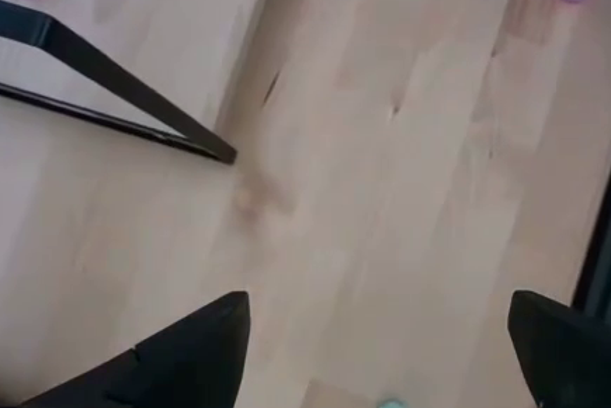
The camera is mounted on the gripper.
Does the end effector have to travel left to line up with the black frame rail at <11, 21>?
[a] No
[b] Yes
[b] Yes
As viewed from the wrist camera, by how much is the black frame rail at <11, 21> above or below the gripper's line?
[a] 7.0 centimeters down
[b] 7.0 centimeters up
[b] 7.0 centimeters up
From this vantage point, how far off is the black frame rail at <11, 21>?
[a] 14.0 centimeters
[b] 26.7 centimeters
[a] 14.0 centimeters
